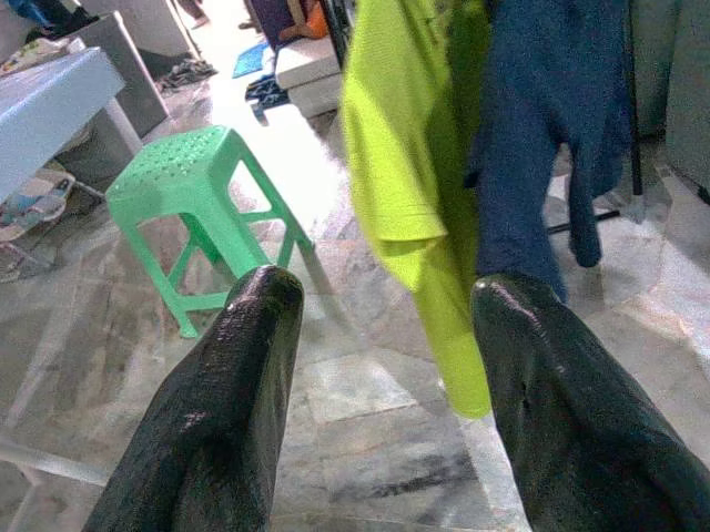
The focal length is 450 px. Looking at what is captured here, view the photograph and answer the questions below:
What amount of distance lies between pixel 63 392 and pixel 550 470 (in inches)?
54.55

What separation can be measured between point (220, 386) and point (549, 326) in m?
0.051

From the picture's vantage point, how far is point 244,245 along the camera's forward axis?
0.974 metres

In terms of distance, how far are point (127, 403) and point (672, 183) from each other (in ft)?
4.644

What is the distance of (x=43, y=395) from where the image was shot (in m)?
1.183

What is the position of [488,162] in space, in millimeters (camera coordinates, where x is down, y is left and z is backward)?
(-79, -101, -337)

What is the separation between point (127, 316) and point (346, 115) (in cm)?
124.5

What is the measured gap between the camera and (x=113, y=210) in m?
0.948

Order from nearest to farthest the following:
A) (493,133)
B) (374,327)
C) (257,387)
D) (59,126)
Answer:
(257,387), (493,133), (59,126), (374,327)

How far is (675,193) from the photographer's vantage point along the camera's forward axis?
3.419 ft

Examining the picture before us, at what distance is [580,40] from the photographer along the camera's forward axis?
37.4 cm

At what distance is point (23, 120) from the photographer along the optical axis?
0.390m

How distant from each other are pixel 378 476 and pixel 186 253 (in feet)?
2.682

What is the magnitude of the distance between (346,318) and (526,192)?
728 mm

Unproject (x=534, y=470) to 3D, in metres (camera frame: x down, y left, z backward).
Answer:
(0.032, -0.028, -0.070)

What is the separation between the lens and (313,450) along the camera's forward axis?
851 millimetres

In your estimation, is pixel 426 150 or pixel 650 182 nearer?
pixel 426 150

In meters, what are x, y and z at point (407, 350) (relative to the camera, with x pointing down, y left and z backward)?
(0.178, -0.109, -0.945)

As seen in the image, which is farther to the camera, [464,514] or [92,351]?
[92,351]

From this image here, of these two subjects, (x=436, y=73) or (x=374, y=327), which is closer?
(x=436, y=73)

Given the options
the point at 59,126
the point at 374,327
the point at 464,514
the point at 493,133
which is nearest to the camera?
the point at 493,133

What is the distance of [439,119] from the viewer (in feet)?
1.245

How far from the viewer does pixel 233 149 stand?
3.341ft
